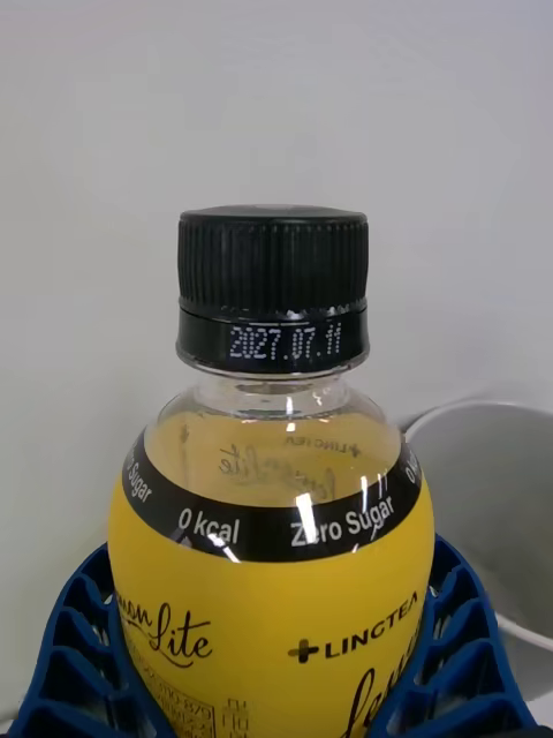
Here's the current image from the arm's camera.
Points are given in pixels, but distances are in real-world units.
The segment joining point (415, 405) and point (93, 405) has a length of 0.251 m.
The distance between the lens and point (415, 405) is 0.377 m.
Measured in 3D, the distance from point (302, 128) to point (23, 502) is 0.266 m.
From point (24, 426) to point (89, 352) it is 0.055 m.
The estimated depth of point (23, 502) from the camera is 0.268 m.
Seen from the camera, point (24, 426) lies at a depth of 0.243 m.
